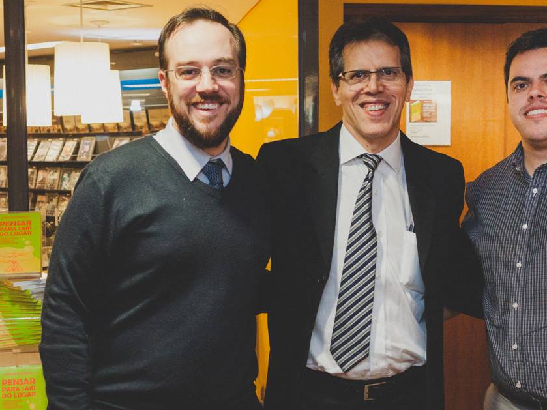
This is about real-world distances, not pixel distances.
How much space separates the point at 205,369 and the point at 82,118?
2757 millimetres

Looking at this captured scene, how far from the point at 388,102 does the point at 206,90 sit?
551 millimetres

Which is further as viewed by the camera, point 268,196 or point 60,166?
point 60,166

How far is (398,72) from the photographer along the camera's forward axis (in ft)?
6.96

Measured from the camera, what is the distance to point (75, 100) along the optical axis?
3.93 m

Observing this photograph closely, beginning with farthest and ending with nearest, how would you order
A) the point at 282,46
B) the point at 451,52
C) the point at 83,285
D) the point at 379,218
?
the point at 451,52 > the point at 282,46 > the point at 379,218 > the point at 83,285

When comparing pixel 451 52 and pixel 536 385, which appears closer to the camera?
pixel 536 385

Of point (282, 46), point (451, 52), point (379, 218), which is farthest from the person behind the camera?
point (451, 52)

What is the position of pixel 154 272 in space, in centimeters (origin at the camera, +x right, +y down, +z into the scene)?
(-29, 16, 177)

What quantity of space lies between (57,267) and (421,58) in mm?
3034

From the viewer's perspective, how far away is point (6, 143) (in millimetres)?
3237

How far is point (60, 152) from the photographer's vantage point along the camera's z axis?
4.48 meters

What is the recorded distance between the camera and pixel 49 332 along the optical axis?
5.77 feet

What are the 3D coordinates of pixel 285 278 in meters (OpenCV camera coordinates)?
(0.03, 0.21, 2.08)

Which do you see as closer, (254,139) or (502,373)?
(502,373)

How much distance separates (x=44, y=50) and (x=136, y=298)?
2.16 m

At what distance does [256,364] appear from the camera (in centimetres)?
199

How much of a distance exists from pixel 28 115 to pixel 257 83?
1.18 metres

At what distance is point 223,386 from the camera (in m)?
1.84

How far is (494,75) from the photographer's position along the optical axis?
14.2 feet

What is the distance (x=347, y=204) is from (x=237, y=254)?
419mm

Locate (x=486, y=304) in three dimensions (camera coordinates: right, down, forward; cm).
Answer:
(63, 29, 218)

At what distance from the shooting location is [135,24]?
4.13 m
